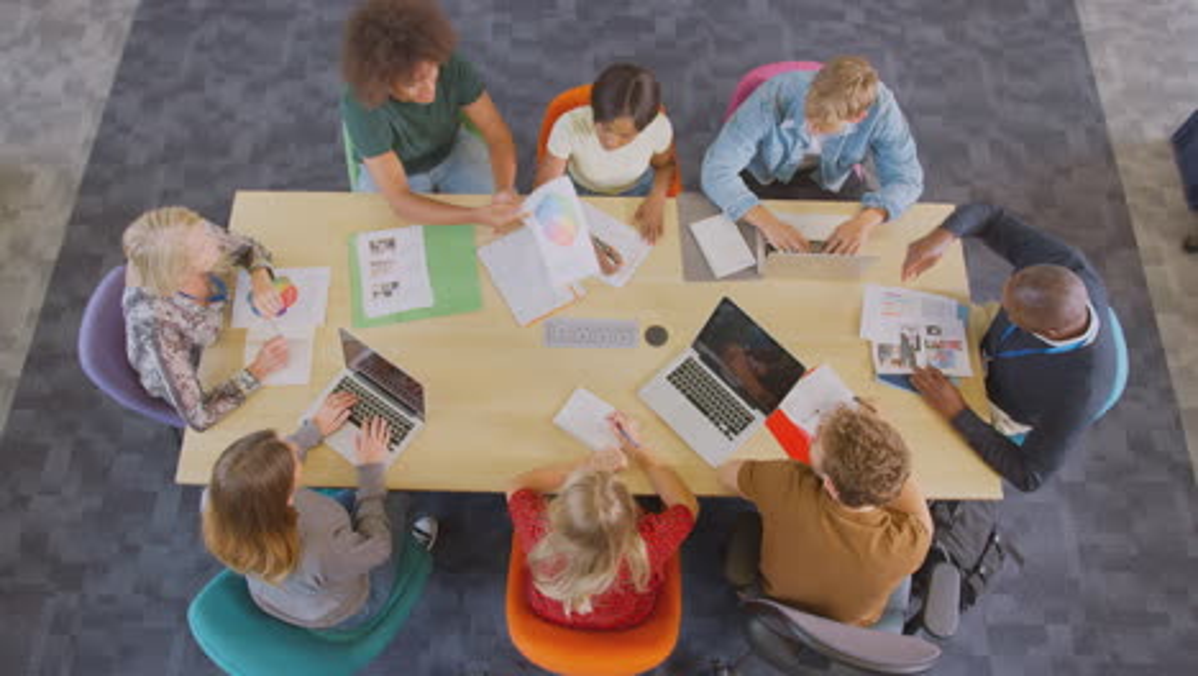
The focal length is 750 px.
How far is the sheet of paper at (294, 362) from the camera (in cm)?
202.3
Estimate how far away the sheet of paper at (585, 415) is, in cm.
197.2
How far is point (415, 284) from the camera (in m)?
2.146
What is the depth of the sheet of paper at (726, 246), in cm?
220.3
